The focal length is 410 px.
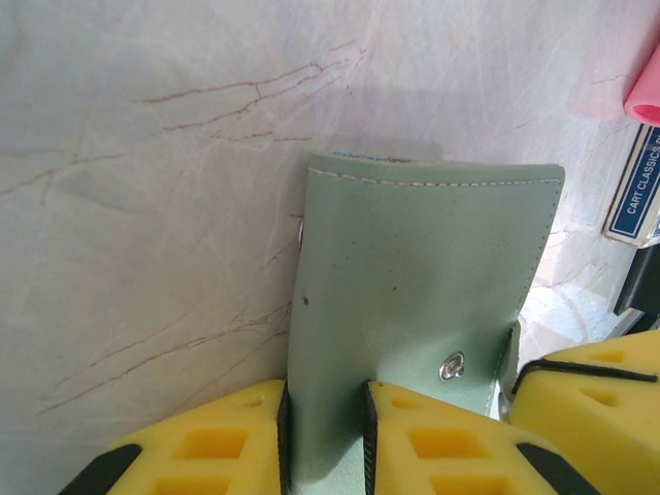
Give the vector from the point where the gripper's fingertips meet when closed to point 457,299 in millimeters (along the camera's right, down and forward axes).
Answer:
(30, -23, 2)

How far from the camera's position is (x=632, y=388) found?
72 mm

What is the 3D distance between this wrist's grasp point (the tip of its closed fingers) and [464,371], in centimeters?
4.2

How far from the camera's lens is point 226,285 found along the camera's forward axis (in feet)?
0.24

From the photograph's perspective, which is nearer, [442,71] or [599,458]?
[599,458]

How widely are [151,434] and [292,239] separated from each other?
0.136ft

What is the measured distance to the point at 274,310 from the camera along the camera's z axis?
0.08 m

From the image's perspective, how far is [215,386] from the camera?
81 millimetres

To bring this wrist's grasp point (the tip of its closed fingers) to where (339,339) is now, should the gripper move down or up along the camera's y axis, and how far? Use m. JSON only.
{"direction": "up", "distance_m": 0.018}

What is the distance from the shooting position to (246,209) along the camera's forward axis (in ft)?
0.23

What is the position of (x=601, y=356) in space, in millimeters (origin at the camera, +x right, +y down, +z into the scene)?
(57, 22, 82)

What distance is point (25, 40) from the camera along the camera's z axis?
46 millimetres

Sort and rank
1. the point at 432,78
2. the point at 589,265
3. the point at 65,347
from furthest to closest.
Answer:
the point at 589,265 → the point at 432,78 → the point at 65,347

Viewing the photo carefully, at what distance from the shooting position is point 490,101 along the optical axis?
0.346ft

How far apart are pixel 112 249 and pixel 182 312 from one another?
17 mm

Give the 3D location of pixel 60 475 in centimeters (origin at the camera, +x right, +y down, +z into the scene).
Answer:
(-4.4, 3.8, 6.7)

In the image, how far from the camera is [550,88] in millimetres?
122

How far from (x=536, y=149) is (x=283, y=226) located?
0.314 feet

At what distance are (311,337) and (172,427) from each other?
0.03 m

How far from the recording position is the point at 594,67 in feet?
0.44

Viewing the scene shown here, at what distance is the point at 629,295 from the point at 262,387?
28.0 cm

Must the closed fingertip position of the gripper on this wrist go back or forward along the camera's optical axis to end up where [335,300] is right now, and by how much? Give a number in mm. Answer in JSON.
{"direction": "back", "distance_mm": 20}

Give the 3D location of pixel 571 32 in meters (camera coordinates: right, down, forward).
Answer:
(0.073, -0.064, 0.118)

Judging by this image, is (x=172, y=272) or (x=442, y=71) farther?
(x=442, y=71)

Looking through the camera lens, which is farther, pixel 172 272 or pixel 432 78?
pixel 432 78

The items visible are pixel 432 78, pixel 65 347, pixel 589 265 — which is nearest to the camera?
pixel 65 347
